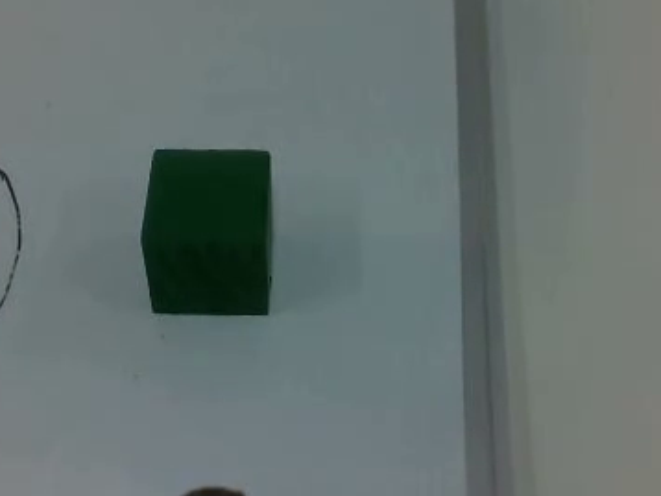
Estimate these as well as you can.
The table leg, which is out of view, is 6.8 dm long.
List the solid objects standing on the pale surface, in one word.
Block
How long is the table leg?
The table leg is 6.8 dm long.
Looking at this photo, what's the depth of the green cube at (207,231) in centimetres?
43.3 cm.
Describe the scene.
A dark green block sits on a pale, smooth surface, casting faint shadows. A curved black line shows at the left edge, and a small dark rounded shape pokes in at the bottom. A grey strip runs down the right side, with a plain greyish area beyond it.
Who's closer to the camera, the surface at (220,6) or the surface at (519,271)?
The surface at (519,271).
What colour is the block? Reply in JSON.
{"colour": "green"}
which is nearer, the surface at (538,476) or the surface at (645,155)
The surface at (538,476).
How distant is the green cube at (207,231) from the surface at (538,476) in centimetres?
15.6 cm.
